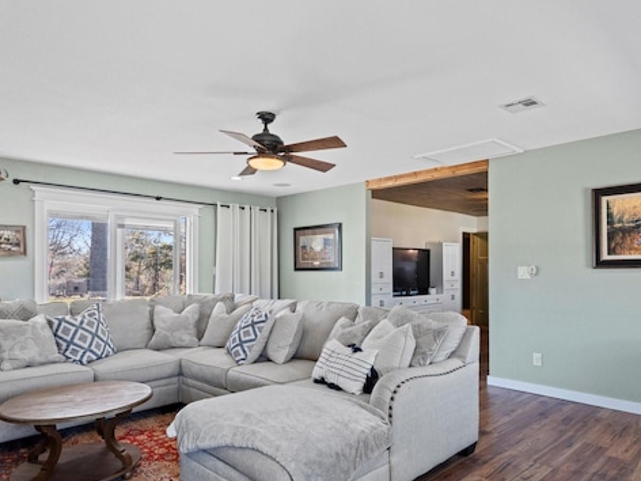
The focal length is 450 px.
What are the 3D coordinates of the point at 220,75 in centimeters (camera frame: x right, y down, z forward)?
(-61, -101, 289)

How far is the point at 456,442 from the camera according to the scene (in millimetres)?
2736

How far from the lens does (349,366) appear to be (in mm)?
2729

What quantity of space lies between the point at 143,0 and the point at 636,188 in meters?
3.94

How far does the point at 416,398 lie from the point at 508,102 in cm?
219

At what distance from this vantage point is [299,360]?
3671 mm

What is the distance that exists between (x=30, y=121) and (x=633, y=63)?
14.2 feet

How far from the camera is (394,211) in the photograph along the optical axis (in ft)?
25.3

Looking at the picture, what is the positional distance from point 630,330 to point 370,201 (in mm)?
3512

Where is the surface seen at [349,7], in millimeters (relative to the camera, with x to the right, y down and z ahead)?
(138, -1059, 2132)

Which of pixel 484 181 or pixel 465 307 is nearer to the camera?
pixel 484 181

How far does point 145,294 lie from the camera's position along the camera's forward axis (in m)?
6.18

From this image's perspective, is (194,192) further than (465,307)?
No

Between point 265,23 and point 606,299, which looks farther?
point 606,299

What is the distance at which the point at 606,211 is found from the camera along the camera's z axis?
3.98m

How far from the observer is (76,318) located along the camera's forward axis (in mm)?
3948

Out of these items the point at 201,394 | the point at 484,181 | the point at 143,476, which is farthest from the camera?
the point at 484,181

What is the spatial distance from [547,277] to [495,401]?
1318mm

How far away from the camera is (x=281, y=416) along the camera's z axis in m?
2.14

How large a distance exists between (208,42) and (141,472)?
2.54 meters

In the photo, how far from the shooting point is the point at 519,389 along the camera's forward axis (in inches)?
176

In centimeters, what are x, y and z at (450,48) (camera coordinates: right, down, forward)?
(71, -104, 249)

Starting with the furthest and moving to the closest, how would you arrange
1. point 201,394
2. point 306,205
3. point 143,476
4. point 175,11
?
point 306,205
point 201,394
point 143,476
point 175,11
